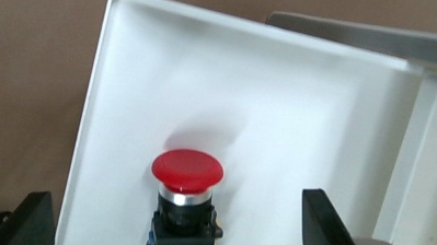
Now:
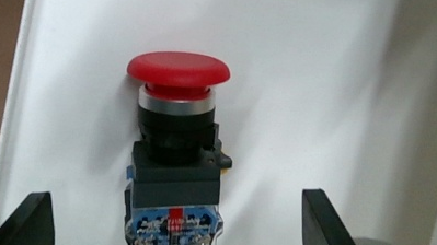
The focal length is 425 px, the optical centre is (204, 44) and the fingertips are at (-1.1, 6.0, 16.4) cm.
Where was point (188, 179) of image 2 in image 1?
out of view
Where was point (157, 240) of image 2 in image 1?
out of view
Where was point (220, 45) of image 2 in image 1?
[218, 145]
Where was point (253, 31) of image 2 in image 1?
[242, 134]
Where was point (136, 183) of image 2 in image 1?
out of view
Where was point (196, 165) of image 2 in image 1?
[198, 236]
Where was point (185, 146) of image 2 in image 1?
[190, 224]
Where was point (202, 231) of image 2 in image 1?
out of view
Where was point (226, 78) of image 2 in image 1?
[220, 178]
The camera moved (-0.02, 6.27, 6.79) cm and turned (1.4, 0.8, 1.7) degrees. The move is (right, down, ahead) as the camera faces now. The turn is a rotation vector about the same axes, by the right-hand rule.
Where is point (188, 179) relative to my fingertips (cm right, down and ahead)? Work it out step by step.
Match in image 1: out of view, so can't triangulate
Depth ~ 15.3 cm
Right of the camera = (x - centre x) * depth / focal length = (188 - 204) * 15.3 / 425 = -0.6 cm
Down from the camera = (y - centre y) * depth / focal length = (179 - 44) * 15.3 / 425 = 4.9 cm
Offset = (right, down, depth) - fingertips = (-0.6, 4.9, 15.3) - (-1.1, 6.0, 16.4) = (0.5, -1.1, -1.1) cm
Between the fingers? maybe
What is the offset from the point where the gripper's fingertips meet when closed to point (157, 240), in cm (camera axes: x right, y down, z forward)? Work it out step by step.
Match in image 1: out of view, so can't triangulate
Depth ~ 15.6 cm
Right of the camera = (x - centre x) * depth / focal length = (157 - 204) * 15.6 / 425 = -1.7 cm
Down from the camera = (y - centre y) * depth / focal length = (240 - 44) * 15.6 / 425 = 7.2 cm
Offset = (right, down, depth) - fingertips = (-1.7, 7.2, 15.6) - (-1.1, 6.0, 16.4) = (-0.6, 1.2, -0.8) cm
Between the fingers? maybe
